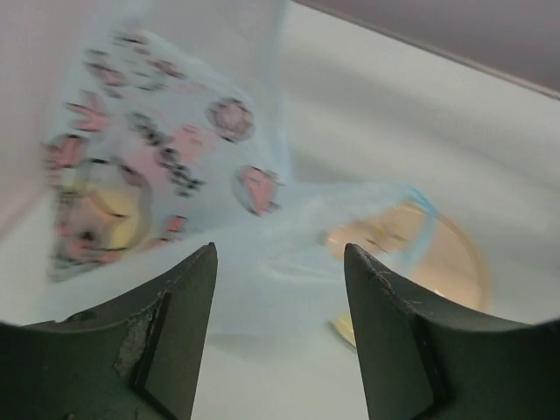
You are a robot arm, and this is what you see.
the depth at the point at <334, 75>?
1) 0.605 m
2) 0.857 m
1

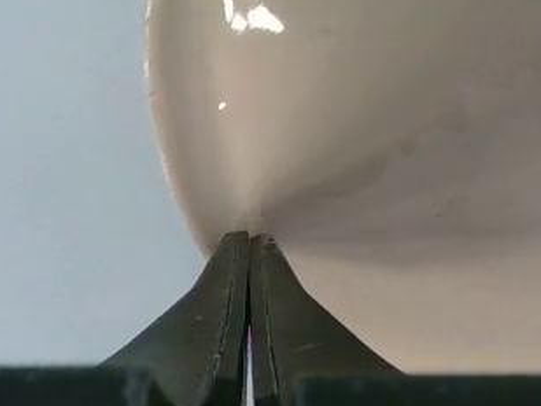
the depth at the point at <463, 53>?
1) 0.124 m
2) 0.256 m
1

